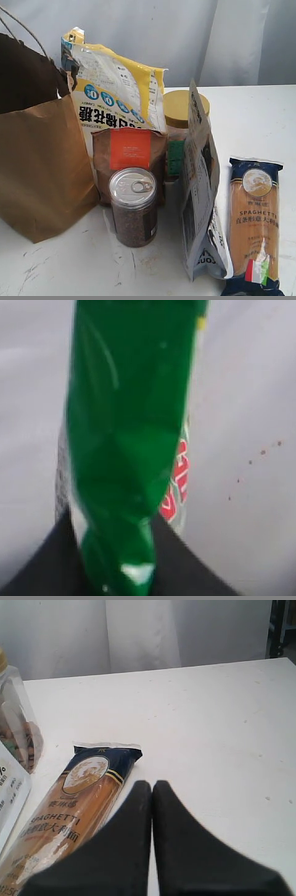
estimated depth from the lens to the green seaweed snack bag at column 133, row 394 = 2.9 in
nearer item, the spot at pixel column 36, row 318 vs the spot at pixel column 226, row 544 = The spot at pixel column 36, row 318
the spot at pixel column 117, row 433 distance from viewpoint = 3.0 in
